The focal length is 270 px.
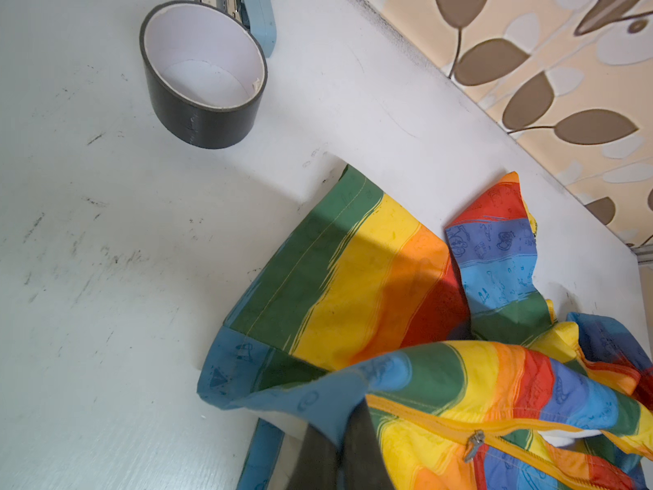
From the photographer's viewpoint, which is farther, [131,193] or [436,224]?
[436,224]

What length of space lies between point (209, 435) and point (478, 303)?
299mm

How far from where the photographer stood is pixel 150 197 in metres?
0.216

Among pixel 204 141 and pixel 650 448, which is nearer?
pixel 204 141

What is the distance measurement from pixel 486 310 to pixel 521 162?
301mm

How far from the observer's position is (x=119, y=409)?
18.2 centimetres

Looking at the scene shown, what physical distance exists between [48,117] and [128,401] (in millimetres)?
190

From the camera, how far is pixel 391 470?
0.209m

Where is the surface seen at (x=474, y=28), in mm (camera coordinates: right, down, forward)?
(218, -297, 389)

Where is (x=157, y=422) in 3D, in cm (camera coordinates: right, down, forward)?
(-11.2, 11.0, 18.8)

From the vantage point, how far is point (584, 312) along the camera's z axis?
458 millimetres

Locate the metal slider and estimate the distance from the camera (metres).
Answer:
[475, 444], 0.242 metres

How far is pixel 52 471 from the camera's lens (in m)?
0.164

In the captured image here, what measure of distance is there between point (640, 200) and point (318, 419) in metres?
0.815

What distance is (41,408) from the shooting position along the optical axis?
168 millimetres

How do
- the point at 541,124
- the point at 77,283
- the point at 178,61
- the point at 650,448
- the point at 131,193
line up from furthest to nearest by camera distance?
the point at 541,124
the point at 650,448
the point at 178,61
the point at 131,193
the point at 77,283

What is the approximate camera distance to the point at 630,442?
26.4cm

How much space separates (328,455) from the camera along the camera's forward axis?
0.063 metres
